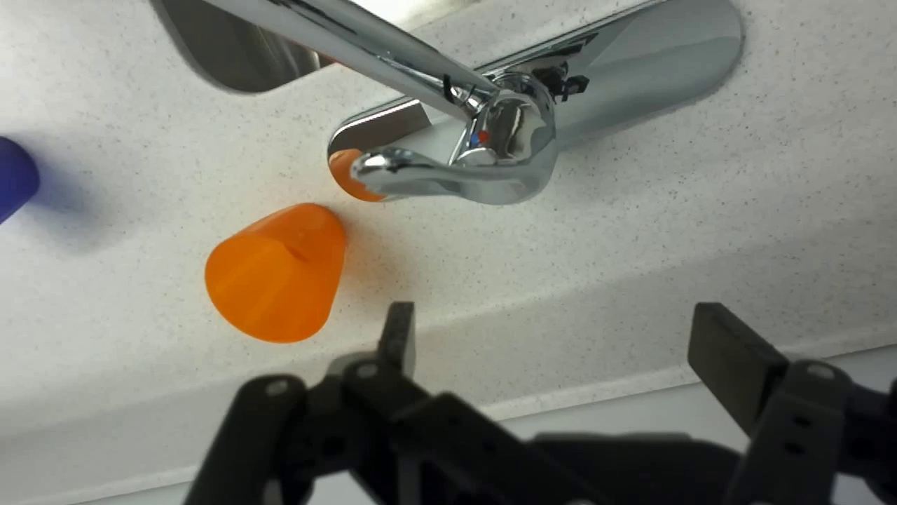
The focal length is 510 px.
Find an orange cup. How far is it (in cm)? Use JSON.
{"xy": [279, 276], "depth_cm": 36.1}
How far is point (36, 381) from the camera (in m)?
0.483
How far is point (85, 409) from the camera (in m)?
0.491
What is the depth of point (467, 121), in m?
0.272
